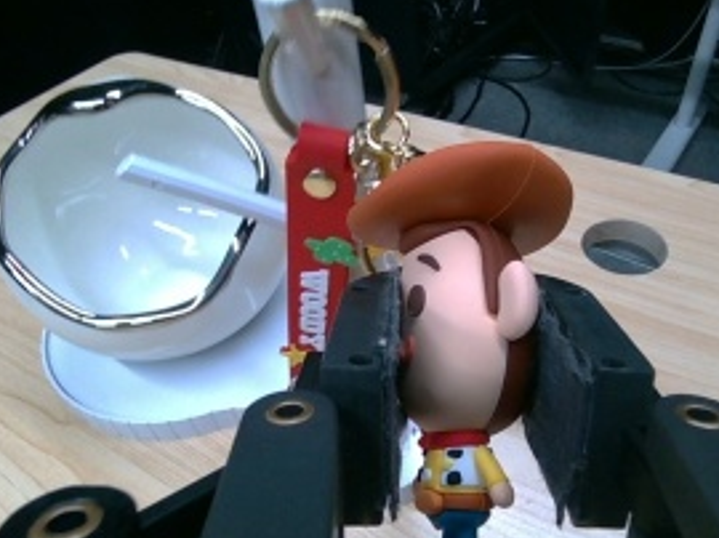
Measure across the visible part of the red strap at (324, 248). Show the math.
Physical size ≈ 1.8 cm
Edge pixels: (287, 248), (354, 249)
Size in the image = √((354 - 287)² + (249 - 248)²) = 67 px
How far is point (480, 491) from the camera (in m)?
0.088
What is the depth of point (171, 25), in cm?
129.3
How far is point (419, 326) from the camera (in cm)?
9.8
